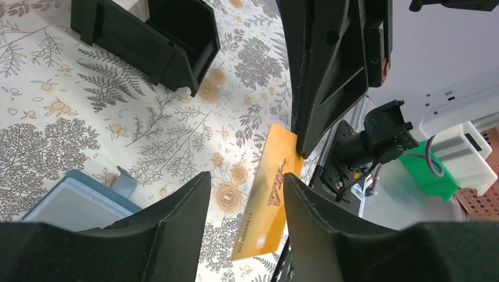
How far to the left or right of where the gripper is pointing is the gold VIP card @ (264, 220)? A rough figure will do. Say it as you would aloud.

Right one centimetre.

